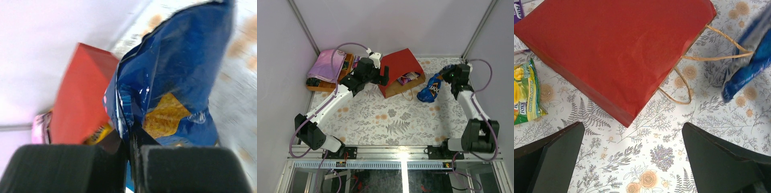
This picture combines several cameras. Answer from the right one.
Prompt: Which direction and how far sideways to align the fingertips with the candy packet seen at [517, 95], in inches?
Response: left 9.7

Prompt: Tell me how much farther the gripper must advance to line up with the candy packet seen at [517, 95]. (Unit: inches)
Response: 6.1

